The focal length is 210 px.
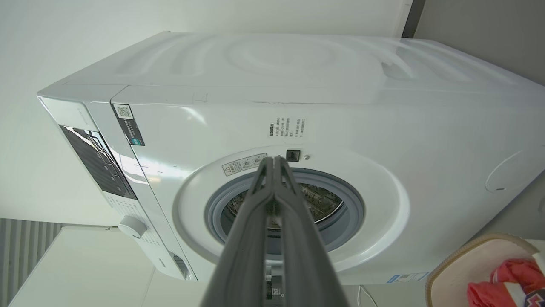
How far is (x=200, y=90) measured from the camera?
289mm

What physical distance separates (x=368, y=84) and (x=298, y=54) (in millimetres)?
194

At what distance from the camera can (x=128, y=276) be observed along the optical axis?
119.1 centimetres

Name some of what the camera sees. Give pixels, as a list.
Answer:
- clothes (506,281)

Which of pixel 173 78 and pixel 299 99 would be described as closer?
pixel 299 99

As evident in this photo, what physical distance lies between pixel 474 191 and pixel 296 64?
0.405m

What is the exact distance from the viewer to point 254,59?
0.413 m

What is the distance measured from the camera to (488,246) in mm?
356

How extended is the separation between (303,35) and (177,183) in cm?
57.3

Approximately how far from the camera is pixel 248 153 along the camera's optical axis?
335 mm

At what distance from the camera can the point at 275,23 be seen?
743 millimetres

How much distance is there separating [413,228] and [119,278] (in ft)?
4.946

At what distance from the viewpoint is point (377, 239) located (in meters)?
0.503

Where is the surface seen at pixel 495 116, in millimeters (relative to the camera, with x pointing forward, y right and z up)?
(276, 310, 47)

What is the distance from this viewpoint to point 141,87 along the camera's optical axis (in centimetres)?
29.6

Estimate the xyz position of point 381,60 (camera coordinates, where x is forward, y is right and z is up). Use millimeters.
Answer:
(441, 233, 191)

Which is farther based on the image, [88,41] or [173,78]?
[88,41]

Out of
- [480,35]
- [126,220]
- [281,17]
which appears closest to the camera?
[126,220]
